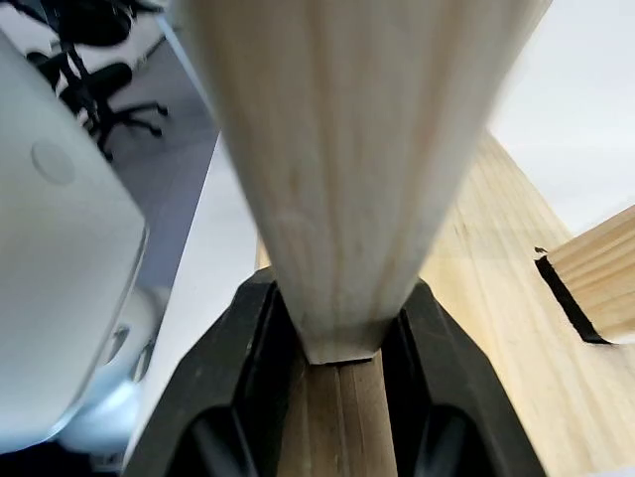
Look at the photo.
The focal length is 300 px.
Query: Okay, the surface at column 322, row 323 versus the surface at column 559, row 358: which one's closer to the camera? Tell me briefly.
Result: That would be the surface at column 322, row 323.
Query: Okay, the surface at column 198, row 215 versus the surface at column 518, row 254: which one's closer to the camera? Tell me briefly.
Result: That would be the surface at column 518, row 254.
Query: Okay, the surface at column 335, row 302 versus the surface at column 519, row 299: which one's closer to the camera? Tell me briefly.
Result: That would be the surface at column 335, row 302.
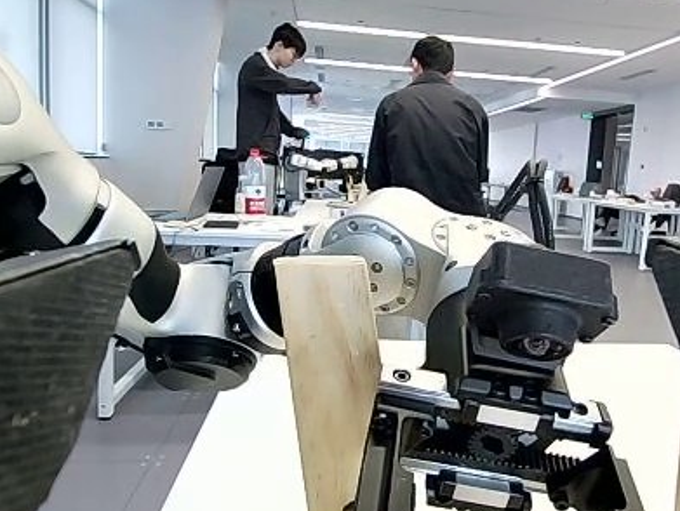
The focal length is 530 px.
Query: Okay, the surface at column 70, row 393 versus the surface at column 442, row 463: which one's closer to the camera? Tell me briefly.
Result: That would be the surface at column 70, row 393.
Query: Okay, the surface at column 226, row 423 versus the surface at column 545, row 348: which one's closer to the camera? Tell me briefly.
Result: That would be the surface at column 545, row 348.
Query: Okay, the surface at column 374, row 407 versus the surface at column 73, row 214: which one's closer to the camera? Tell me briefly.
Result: That would be the surface at column 374, row 407.
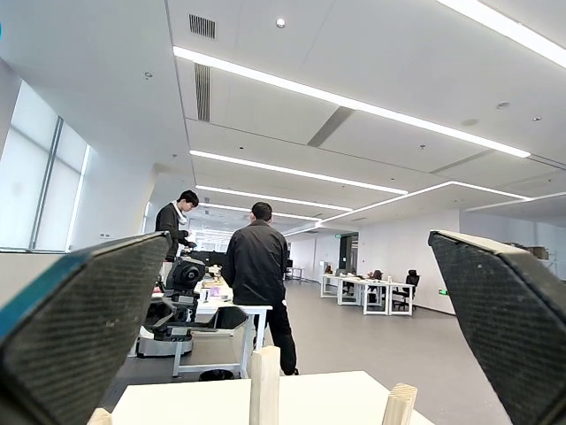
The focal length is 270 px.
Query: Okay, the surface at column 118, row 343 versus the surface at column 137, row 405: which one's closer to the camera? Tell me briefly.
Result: That would be the surface at column 118, row 343.
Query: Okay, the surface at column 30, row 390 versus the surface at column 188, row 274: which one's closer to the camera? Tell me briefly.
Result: That would be the surface at column 30, row 390.
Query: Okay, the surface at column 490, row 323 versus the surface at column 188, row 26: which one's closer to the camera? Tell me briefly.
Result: That would be the surface at column 490, row 323.
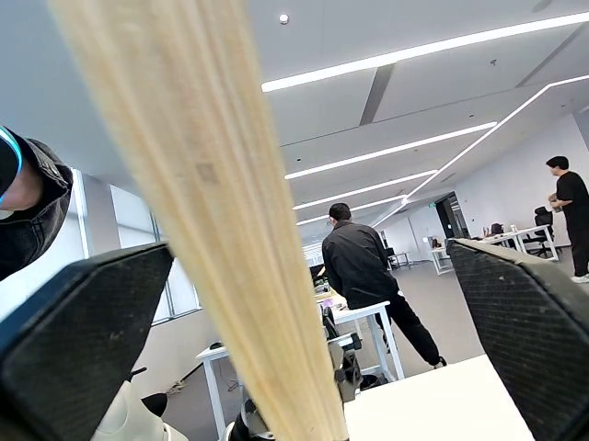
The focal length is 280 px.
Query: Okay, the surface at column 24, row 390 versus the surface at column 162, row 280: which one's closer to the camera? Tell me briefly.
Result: That would be the surface at column 24, row 390.
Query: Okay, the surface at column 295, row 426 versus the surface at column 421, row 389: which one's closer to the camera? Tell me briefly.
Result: That would be the surface at column 295, row 426.
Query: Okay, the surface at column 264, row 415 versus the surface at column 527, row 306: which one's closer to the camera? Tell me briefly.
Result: That would be the surface at column 527, row 306.
